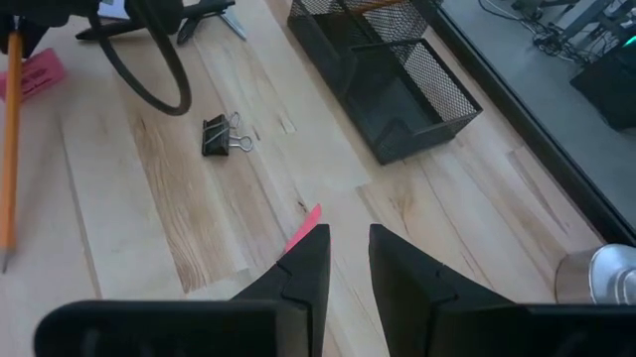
Question: Estimate, in the real 3D scene, the distance from the point at 0,300 to the point at 541,125. Answer in inches. Just the number.
Answer: 19.9

Question: Estimate the camera's range to the binder clip at 224,134. Answer in inches. Just the number.
Answer: 10.3

Question: What's the camera's distance to the point at 600,145 (inches)? Just the number.
Answer: 76.9

Question: Could you estimate how far the point at 532,323 is from the camera (inches)? Just the number.
Answer: 1.4

Question: Can you tell if the point at 43,195 is more than 4 in away from the camera? Return a boolean.
Answer: true

